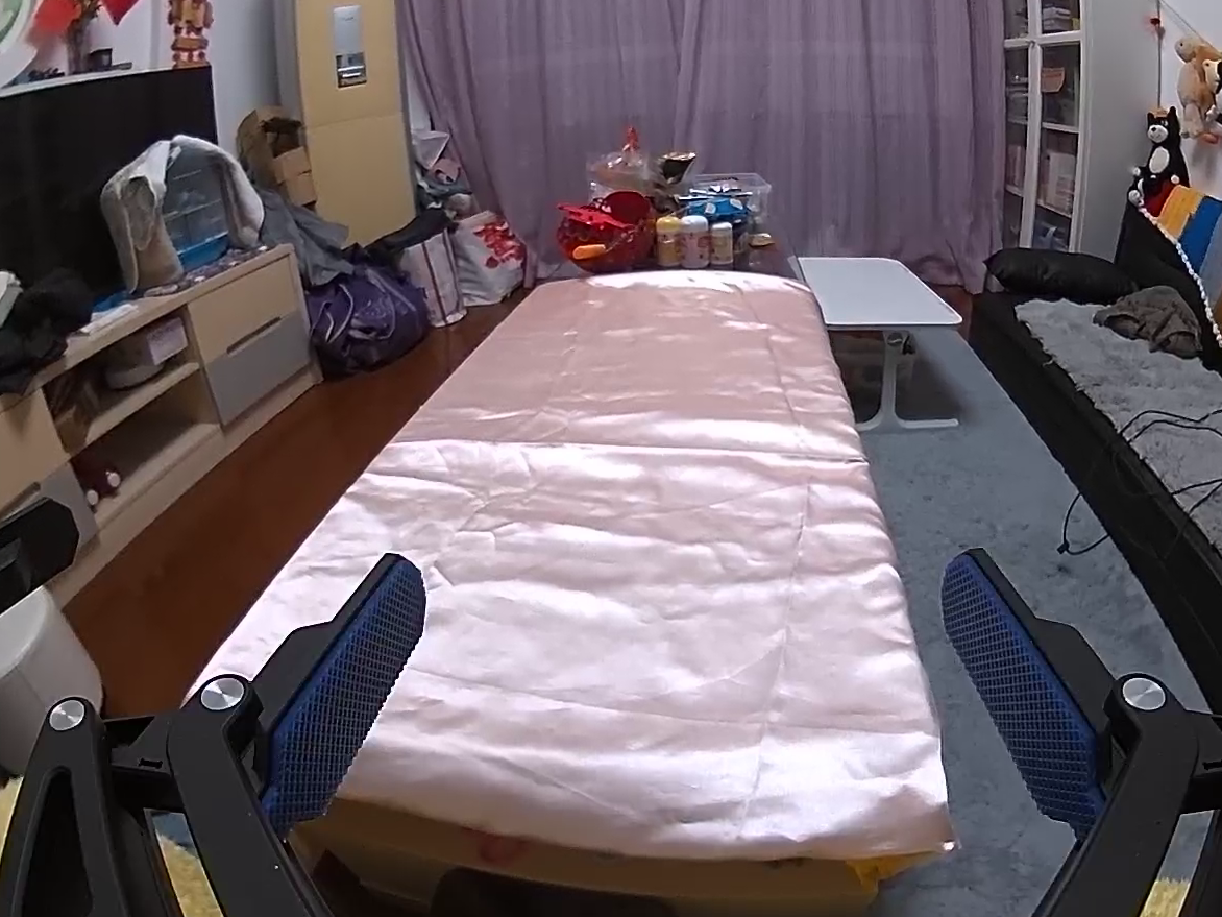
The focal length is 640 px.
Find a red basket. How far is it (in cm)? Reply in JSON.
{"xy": [617, 221], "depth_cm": 136.9}
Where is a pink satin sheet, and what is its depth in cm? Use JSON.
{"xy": [664, 654], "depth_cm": 41.1}
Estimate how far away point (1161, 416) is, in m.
0.972
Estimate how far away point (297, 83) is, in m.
1.884
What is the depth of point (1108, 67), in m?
1.466
